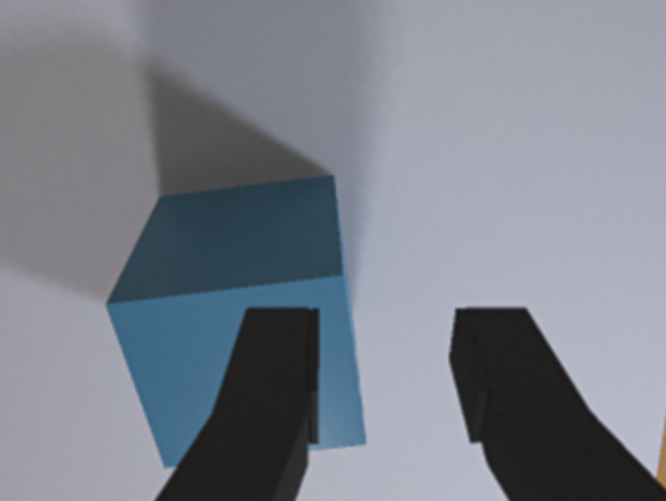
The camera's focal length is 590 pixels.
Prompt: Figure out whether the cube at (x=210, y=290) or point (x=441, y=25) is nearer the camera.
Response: cube at (x=210, y=290)

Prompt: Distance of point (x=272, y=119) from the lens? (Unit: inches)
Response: 7

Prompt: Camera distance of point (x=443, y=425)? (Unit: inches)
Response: 10

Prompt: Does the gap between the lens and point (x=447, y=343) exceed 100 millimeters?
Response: Yes

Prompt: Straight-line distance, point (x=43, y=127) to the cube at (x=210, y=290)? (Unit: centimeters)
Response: 9

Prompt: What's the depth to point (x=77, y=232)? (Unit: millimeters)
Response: 202

